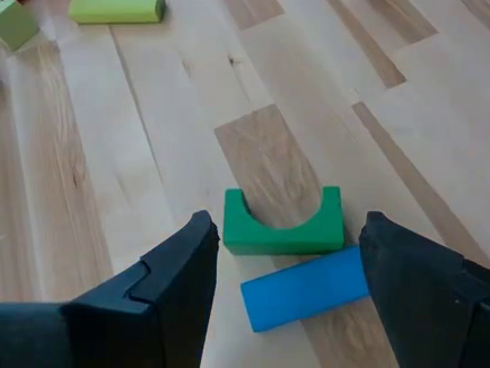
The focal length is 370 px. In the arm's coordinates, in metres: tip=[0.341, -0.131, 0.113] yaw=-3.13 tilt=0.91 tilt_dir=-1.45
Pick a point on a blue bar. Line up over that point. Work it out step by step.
Blue bar: pixel (306, 287)
Where the gripper would land: (299, 295)
Gap right in the picture ≈ 0.004 m
Gap up in the picture ≈ 0.004 m
Picture right, in the arm's axes = (cos(yaw), sin(yaw)) = (cos(-3.13), sin(-3.13)) = (-1.000, -0.012)
Picture up, in the arm's axes = (-sin(yaw), cos(yaw)) = (0.012, -1.000)
Move = gap right × picture right + gap up × picture up = 0.004 × (-1.000, -0.012) + 0.004 × (0.012, -1.000) = (-0.004, -0.004) m
Goal = tip + move = (0.341, -0.131) + (-0.004, -0.004) = (0.337, -0.135) m
Length of the move = √((-0.004)² + (-0.004)²) = 0.006 m
Lined up before moving (within 0.02 m)? 0.006 < 0.02, so yes
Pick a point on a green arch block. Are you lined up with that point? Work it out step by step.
Green arch block: pixel (283, 241)
Where the gripper would land: (299, 295)
Gap right in the picture ≈ -0.006 m
Gap up in the picture ≈ 0.023 m
Picture right, in the arm's axes = (cos(yaw), sin(yaw)) = (cos(-3.13), sin(-3.13)) = (-1.000, -0.012)
Picture up, in the arm's axes = (-sin(yaw), cos(yaw)) = (0.012, -1.000)
Move = gap right × picture right + gap up × picture up = -0.006 × (-1.000, -0.012) + 0.023 × (0.012, -1.000) = (0.006, -0.023) m
Goal = tip + move = (0.341, -0.131) + (0.006, -0.023) = (0.347, -0.154) m
Length of the move = √(0.006² + (-0.023)²) = 0.024 m
Lined up (within 0.02 m)? 0.024 ≥ 0.02, so no
